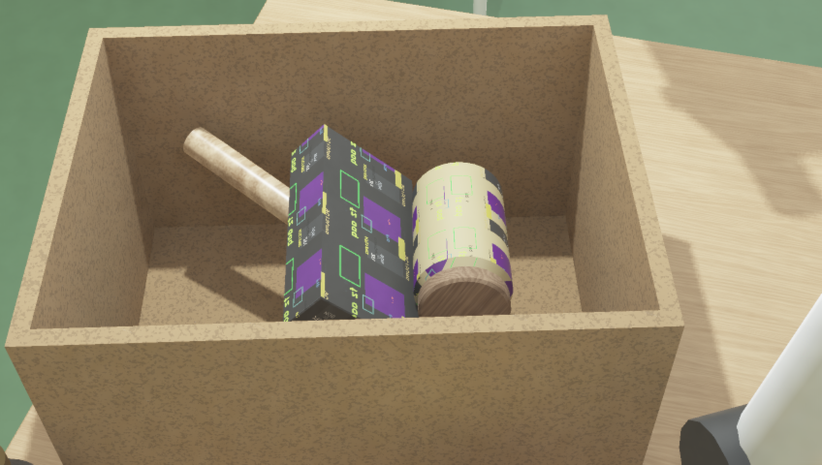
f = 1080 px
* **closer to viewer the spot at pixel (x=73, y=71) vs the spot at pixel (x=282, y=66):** the spot at pixel (x=282, y=66)
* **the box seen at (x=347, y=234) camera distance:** 76cm
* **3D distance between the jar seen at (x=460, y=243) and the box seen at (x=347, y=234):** 8cm
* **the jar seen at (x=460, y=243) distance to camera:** 75cm
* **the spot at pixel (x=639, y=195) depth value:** 71cm
